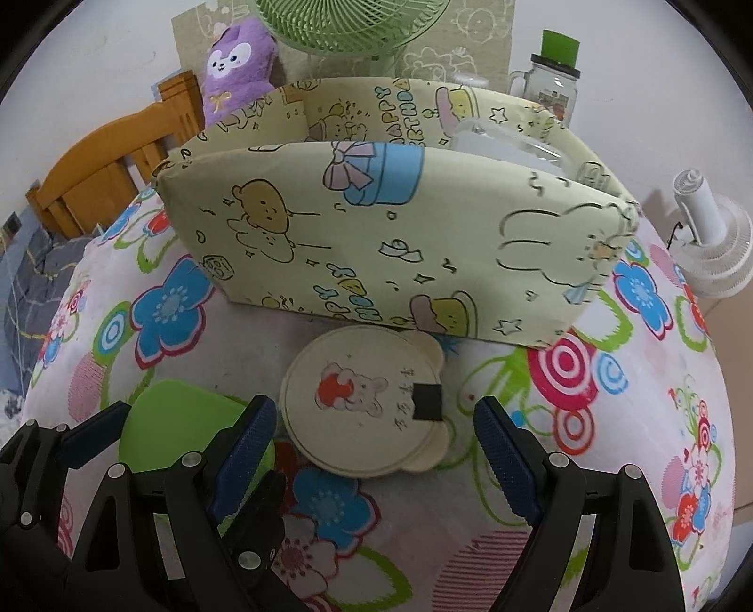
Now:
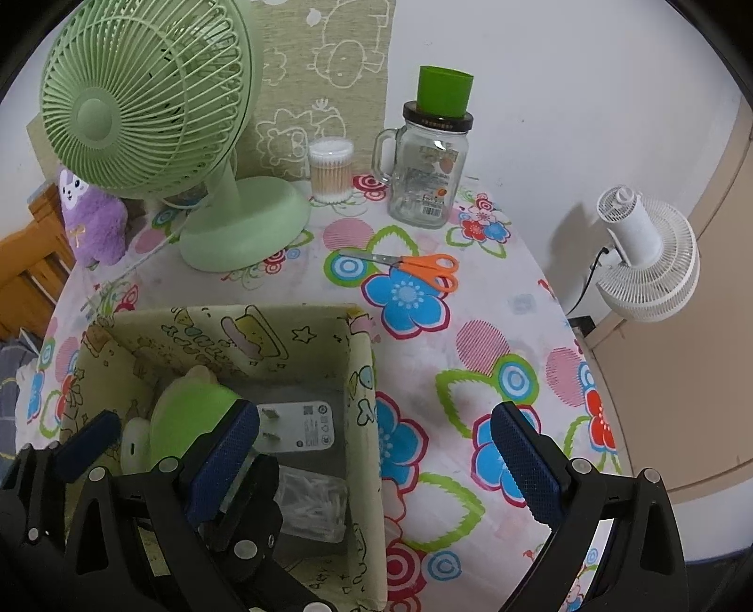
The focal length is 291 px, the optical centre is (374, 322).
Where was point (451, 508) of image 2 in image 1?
[606, 313]
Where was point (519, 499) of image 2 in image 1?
[655, 331]
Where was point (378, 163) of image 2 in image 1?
hidden
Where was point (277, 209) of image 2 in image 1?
hidden
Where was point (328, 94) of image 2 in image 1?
[466, 44]
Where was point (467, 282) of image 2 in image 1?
hidden
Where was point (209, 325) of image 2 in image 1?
[425, 92]
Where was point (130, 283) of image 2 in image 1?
hidden
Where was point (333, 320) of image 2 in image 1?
[522, 108]
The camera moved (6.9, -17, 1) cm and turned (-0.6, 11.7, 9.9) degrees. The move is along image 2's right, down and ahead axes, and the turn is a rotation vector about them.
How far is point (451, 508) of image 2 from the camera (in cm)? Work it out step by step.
In image 1: (606, 313)
Lens distortion: too large to triangulate
Depth ≈ 17.6 cm
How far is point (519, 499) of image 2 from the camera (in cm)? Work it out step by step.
In image 1: (655, 331)
Lens distortion: too large to triangulate
Depth ≈ 17.8 cm
